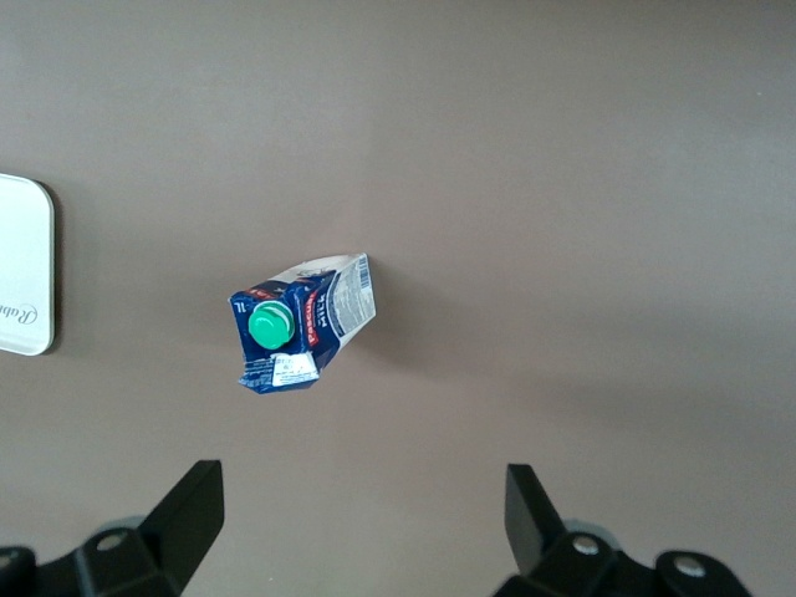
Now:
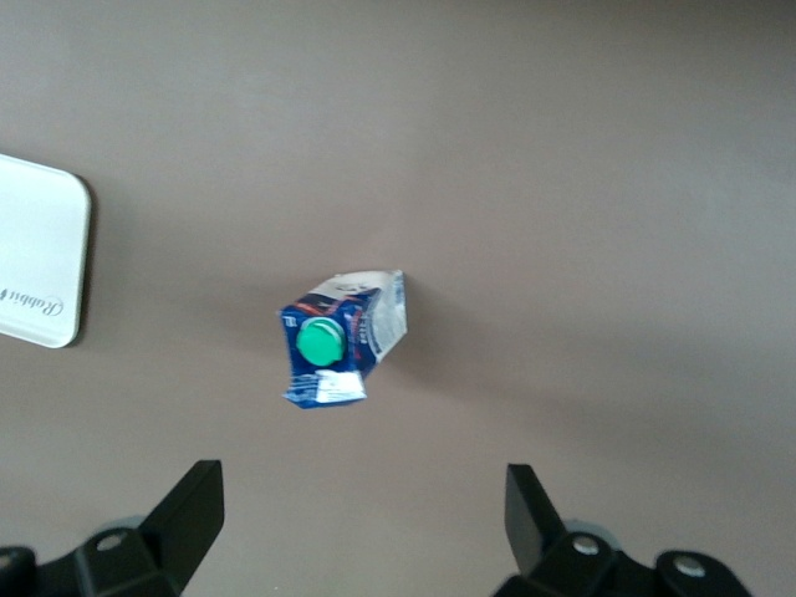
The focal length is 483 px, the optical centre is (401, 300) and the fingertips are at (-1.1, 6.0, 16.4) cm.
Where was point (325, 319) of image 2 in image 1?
[274, 302]
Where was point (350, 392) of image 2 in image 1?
[303, 373]
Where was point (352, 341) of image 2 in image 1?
[304, 323]
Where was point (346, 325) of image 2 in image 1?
[295, 306]
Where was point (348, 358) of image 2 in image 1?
[299, 340]
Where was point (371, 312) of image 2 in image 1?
[331, 295]
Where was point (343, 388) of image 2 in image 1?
[297, 370]
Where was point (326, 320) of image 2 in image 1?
[275, 303]
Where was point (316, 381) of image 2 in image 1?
[271, 365]
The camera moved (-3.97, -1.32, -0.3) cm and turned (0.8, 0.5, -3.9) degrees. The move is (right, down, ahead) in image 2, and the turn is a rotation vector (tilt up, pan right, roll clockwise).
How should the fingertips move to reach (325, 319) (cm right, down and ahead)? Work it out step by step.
Match in image 1: (274, 302)
Lens distortion: small
Without the rotation = (274, 302) rotated by (-0.8, -0.5, 3.9) degrees = (269, 300)
Disparity in x = 269 - 325 = -56 px
Pixels from centre = 269 - 401 = -132 px
Depth = (focal length · move right - pixels from centre · move ahead) / disparity = (483 · (-3.97) - (-132) · (-0.3)) / (-56) = (-1917.51 - 39.6) / (-56) = -1957.11 / (-56) = 34.9 cm
Right of the camera = (x - centre x) · depth / focal length = (325 - 401) · 34.9 / 483 = -5.5 cm
Down from the camera = (y - centre y) · depth / focal length = (319 - 300) · 34.9 / 483 = 1.4 cm
From the fingertips = (right, down, depth) - fingertips = (-5.5, 1.4, 34.9) - (-1.1, 6.0, 16.4) = (-4.4, -4.6, 18.5) cm
Would the fingertips close on that exact spot? no
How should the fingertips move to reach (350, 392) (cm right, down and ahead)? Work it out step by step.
Match in image 1: (303, 373)
Lens distortion: small
Without the rotation = (303, 373) rotated by (-0.8, -0.5, 3.9) degrees = (293, 373)
Disparity in x = 293 - 350 = -57 px
Pixels from centre = 293 - 401 = -108 px
Depth = (focal length · move right - pixels from centre · move ahead) / disparity = (483 · (-3.97) - (-108) · (-0.3)) / (-57) = (-1917.51 - 32.4) / (-57) = -1949.91 / (-57) = 34.2 cm
Right of the camera = (x - centre x) · depth / focal length = (350 - 401) · 34.2 / 483 = -3.6 cm
Down from the camera = (y - centre y) · depth / focal length = (392 - 300) · 34.2 / 483 = 6.5 cm
From the fingertips = (right, down, depth) - fingertips = (-3.6, 6.5, 34.2) - (-1.1, 6.0, 16.4) = (-2.5, 0.5, 17.8) cm
Would the fingertips close on that exact spot? no
